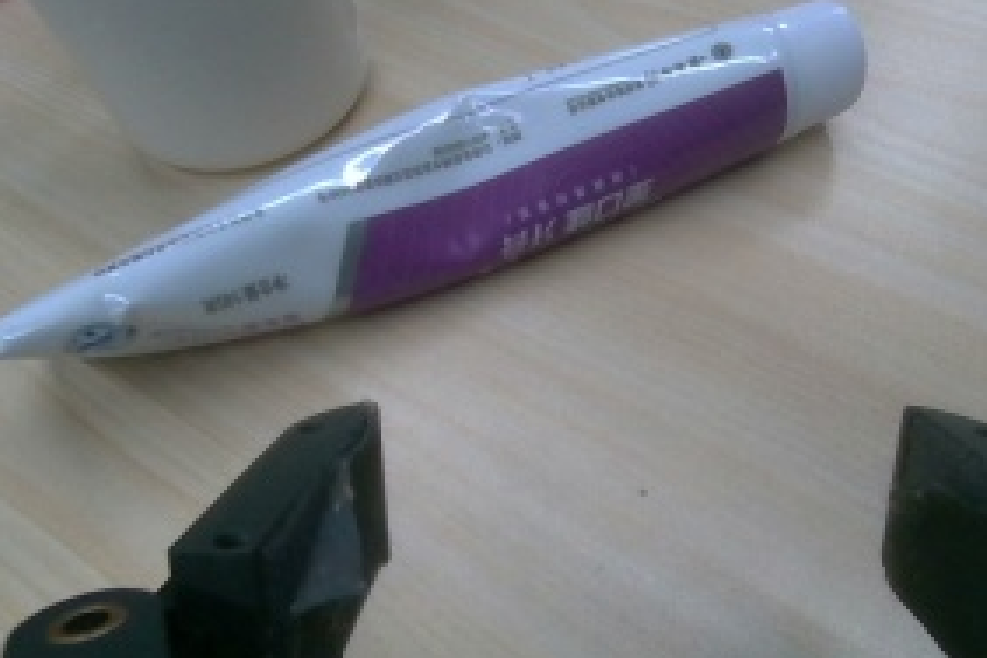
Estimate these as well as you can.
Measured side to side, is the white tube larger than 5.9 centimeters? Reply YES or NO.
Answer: NO
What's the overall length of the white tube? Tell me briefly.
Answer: Somewhere around 18.8 centimeters.
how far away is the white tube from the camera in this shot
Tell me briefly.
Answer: Looks like 16.3 centimeters.
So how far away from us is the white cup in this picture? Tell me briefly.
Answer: Roughly 17.2 centimeters from the viewpoint.
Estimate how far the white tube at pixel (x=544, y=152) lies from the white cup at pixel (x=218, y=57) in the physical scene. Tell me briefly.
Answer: Looks like 7.9 centimeters.
